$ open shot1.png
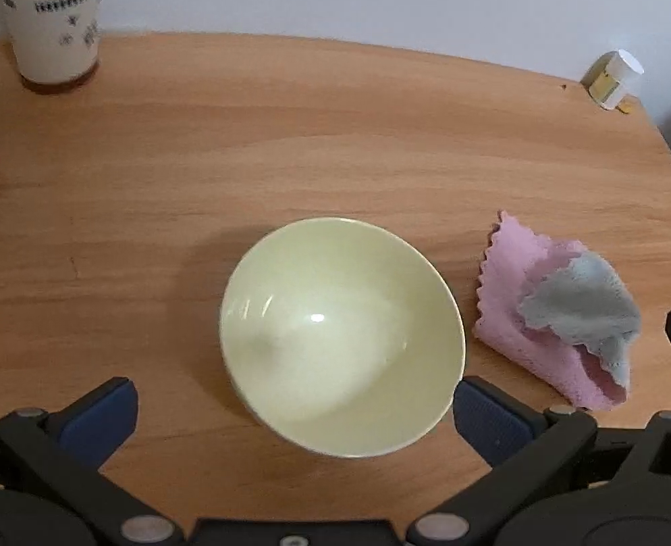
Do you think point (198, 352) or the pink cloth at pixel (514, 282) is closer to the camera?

Point (198, 352).

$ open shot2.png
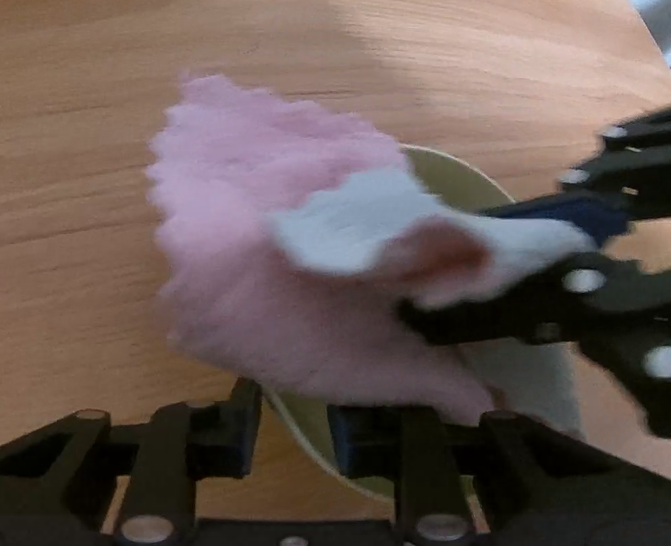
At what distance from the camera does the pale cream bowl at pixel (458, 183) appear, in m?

0.171 m.

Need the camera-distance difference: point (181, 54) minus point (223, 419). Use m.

0.116 m.

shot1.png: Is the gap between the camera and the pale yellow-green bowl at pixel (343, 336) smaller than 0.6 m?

Yes.

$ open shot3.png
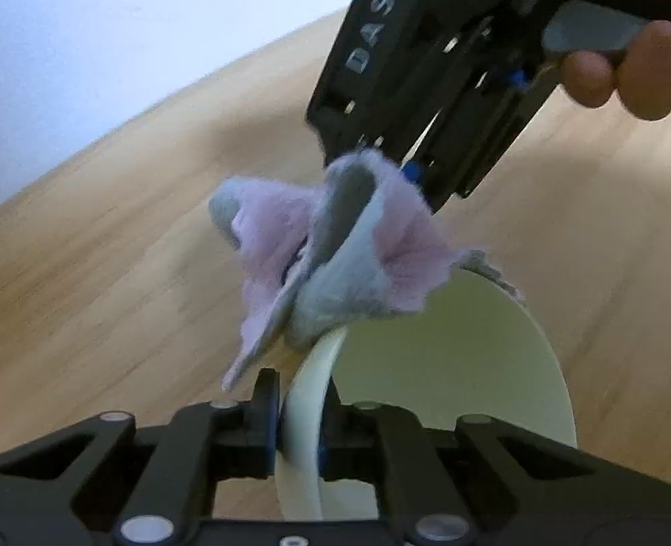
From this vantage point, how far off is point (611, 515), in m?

0.059 m.

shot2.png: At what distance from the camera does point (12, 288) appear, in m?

0.165 m.

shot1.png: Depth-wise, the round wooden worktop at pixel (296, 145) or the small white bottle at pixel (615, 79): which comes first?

The round wooden worktop.

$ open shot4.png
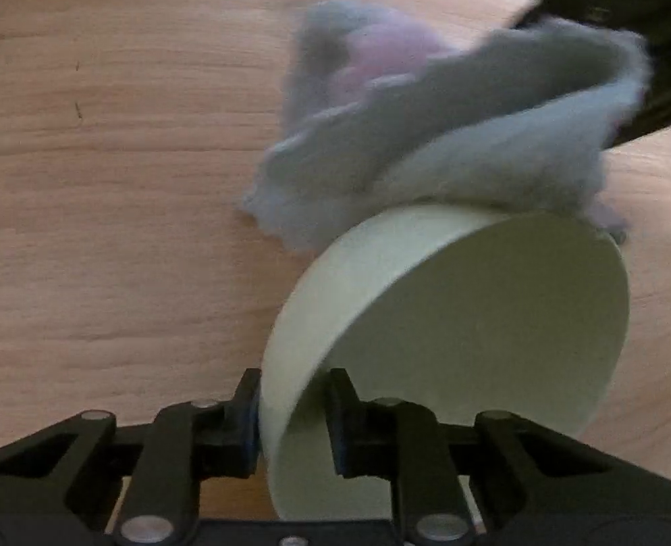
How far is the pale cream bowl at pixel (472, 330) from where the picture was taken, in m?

0.161 m.

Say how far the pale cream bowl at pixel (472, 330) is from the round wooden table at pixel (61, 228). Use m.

0.156 m.

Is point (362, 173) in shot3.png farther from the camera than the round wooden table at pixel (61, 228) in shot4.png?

No.

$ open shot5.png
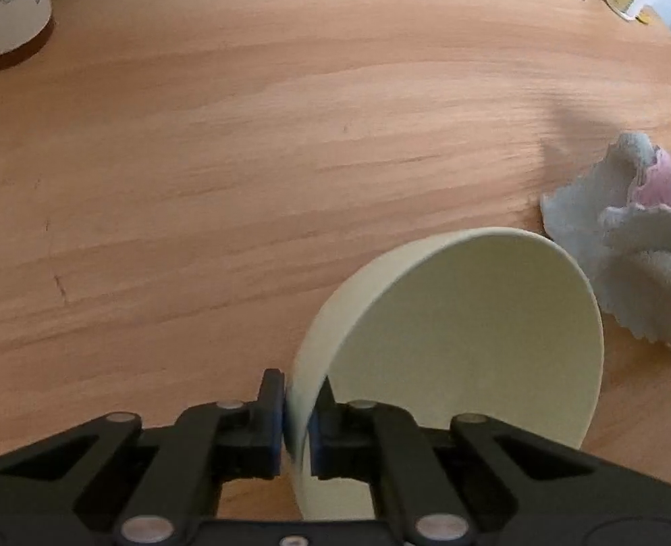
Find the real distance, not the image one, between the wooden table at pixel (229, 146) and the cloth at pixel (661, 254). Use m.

0.226 m.

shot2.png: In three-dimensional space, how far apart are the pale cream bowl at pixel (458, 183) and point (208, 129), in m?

0.087 m.

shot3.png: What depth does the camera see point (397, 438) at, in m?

0.087 m.

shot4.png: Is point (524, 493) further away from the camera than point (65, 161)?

No.

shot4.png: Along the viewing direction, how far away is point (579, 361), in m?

0.159 m.

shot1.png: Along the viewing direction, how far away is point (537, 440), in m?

0.086 m.

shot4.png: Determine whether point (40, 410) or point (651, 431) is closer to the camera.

Point (40, 410).

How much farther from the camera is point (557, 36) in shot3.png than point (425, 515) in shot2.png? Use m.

0.060 m.

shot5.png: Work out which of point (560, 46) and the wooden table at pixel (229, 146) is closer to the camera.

The wooden table at pixel (229, 146).

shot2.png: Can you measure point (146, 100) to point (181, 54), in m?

0.033 m.

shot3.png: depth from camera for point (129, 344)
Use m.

0.244 m.

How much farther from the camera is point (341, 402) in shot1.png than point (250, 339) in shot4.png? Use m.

0.064 m.

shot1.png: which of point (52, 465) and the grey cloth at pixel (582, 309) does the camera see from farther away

The grey cloth at pixel (582, 309).

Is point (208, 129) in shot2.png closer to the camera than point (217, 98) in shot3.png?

Yes.

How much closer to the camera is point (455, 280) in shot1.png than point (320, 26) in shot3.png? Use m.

0.084 m.

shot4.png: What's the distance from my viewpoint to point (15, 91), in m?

0.193 m.

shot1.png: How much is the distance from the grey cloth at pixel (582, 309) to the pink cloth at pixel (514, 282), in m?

0.056 m.

